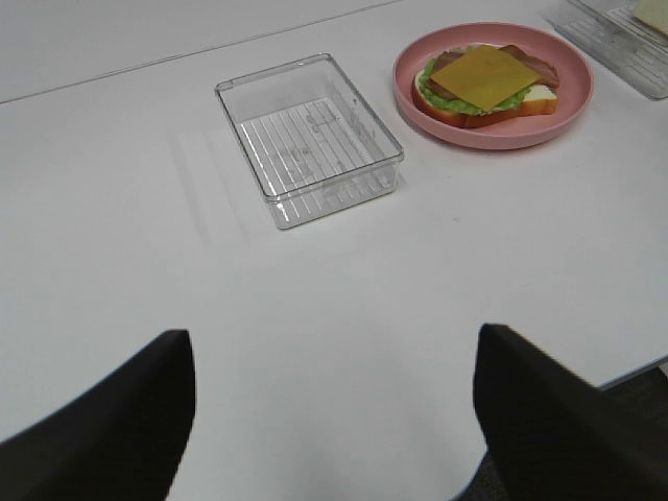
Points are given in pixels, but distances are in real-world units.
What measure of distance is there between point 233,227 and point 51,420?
403 mm

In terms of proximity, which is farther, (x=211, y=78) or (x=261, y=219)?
(x=211, y=78)

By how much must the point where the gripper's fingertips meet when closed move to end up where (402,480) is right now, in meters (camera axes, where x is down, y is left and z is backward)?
(0.129, -0.045, -0.209)

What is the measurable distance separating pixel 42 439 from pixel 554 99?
0.560 m

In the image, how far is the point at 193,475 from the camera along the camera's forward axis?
34.0 cm

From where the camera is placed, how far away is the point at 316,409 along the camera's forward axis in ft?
1.190

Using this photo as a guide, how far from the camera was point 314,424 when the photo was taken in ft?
1.169

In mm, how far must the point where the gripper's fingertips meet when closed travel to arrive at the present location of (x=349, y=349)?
278

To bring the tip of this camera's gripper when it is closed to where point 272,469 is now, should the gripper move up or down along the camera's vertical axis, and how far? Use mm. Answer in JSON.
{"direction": "down", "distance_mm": 126}

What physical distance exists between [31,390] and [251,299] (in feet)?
0.565

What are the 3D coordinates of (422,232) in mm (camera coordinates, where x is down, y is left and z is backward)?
(4, -81, -462)

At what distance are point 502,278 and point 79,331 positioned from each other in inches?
13.58

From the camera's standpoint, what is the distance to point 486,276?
1.402 ft

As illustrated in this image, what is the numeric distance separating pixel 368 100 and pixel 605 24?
27.7 cm

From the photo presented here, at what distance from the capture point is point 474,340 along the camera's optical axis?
390 mm

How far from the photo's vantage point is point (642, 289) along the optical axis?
41.1 centimetres

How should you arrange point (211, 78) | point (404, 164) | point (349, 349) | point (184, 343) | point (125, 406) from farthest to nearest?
1. point (211, 78)
2. point (404, 164)
3. point (349, 349)
4. point (184, 343)
5. point (125, 406)

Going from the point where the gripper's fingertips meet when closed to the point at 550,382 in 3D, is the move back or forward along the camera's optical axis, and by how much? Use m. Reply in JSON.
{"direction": "back", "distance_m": 0.031}

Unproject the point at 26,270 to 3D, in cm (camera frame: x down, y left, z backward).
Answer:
(3.8, 27.0, -46.0)

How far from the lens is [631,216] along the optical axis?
459 mm

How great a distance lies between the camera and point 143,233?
48.1 cm

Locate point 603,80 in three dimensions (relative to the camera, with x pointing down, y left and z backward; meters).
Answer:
(-0.166, -0.307, -0.588)

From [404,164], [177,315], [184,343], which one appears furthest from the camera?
[404,164]

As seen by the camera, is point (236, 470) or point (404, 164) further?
point (404, 164)

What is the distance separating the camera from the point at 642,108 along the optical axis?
0.553 meters

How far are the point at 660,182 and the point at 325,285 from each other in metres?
0.328
